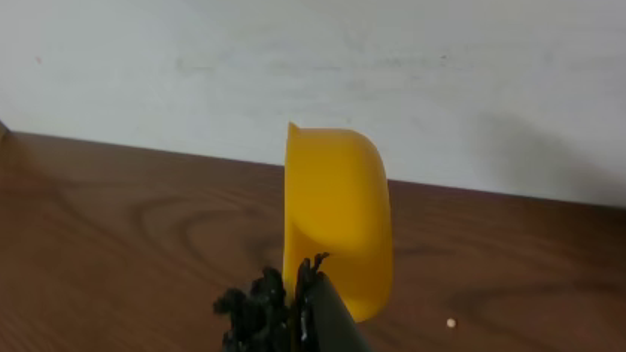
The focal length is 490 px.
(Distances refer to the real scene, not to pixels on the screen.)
the point at (136, 85)–the point at (529, 97) distance ... 0.42 meters
the point at (447, 242)–the point at (20, 46) distance ... 0.59 meters
camera range to the point at (447, 242) ... 0.42 meters
lens-to-point at (195, 126) distance ... 0.57 meters
closer one (the point at (136, 85), the point at (362, 18)) ... the point at (362, 18)
distance camera to the point at (245, 346) ... 0.07 meters
the point at (195, 126) distance from the point at (245, 346) ... 0.52 meters
